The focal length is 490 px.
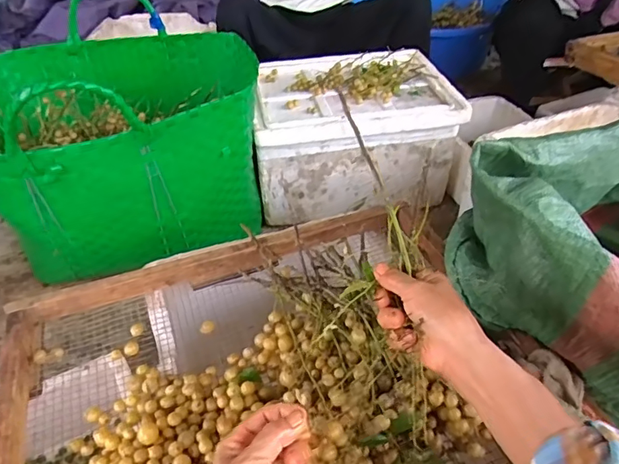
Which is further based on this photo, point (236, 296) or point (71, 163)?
point (71, 163)

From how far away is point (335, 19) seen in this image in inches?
55.80

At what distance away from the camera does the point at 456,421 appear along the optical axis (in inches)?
18.04

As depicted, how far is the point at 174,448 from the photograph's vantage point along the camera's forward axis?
48.3 centimetres

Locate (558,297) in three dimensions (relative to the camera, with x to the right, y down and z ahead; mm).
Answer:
(228, 60, 449)

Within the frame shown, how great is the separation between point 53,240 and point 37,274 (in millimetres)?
193

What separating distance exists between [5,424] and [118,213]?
1.555 feet

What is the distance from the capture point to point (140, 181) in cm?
89.0

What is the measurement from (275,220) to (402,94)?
1.401ft

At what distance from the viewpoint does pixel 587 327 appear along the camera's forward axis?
0.425 meters

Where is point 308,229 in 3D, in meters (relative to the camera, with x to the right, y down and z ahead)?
(-0.002, -0.004, 0.746)

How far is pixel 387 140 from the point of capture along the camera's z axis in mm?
1139

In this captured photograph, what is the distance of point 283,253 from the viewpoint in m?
0.696

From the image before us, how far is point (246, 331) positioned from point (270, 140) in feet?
1.640

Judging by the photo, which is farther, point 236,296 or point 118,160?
point 118,160

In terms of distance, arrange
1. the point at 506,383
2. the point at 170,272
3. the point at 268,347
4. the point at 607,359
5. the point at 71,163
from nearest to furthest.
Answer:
the point at 506,383, the point at 607,359, the point at 268,347, the point at 170,272, the point at 71,163

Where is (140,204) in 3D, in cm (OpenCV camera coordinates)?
(-31.6, -5.1, 91.9)

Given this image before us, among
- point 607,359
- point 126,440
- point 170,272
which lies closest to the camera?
point 607,359

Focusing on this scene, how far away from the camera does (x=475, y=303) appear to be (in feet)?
1.794

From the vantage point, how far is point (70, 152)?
0.826 meters

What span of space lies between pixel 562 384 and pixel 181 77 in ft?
3.607

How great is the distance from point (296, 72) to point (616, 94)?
0.784 m

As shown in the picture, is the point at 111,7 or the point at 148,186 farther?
the point at 111,7
